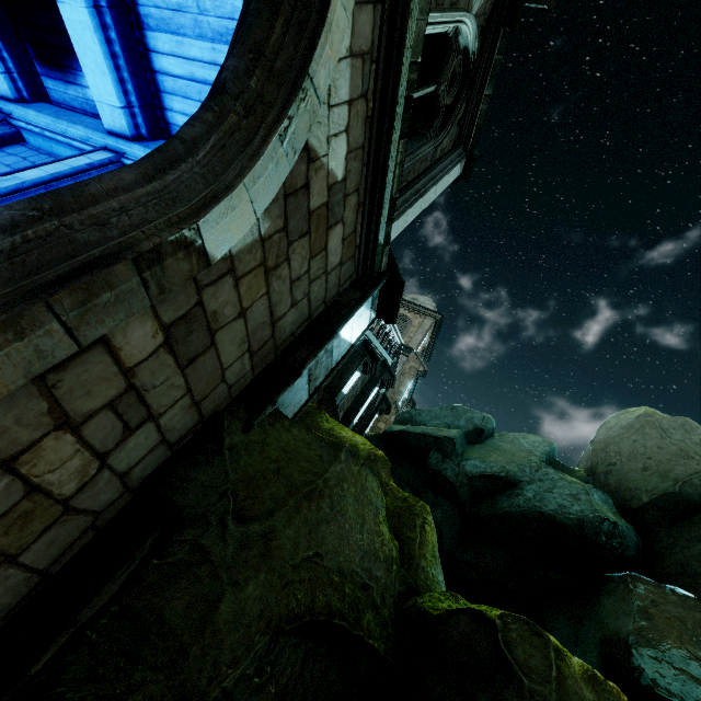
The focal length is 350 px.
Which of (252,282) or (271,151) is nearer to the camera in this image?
(271,151)

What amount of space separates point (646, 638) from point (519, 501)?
13.5ft

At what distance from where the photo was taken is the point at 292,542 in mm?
2518

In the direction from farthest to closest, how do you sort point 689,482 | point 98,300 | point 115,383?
point 689,482
point 115,383
point 98,300

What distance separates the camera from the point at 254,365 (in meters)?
3.43

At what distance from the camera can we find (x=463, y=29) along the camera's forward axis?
256 inches

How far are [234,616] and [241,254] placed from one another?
2.33 metres

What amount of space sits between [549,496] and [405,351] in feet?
48.2

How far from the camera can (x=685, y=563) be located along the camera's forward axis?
9070 millimetres

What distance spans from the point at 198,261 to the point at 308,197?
4.32 ft

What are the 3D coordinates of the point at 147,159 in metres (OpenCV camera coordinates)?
(-1.14, -1.07, 1.97)

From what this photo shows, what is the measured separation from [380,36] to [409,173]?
13.8 ft

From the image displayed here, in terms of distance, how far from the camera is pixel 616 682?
8.05m

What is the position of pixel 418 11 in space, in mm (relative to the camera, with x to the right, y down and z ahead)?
(594, -2941, 3041)

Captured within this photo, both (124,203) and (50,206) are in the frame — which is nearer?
(50,206)

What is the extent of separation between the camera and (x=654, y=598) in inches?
339

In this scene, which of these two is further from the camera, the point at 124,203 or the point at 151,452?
the point at 151,452

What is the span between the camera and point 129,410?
2297mm

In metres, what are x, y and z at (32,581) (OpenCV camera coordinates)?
(-1.98, 1.43, 2.18)

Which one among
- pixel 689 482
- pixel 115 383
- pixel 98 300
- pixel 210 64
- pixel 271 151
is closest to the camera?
pixel 98 300

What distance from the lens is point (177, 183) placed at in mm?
2031

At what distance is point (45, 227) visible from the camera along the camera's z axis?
1.58 meters

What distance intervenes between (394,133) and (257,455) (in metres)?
3.44
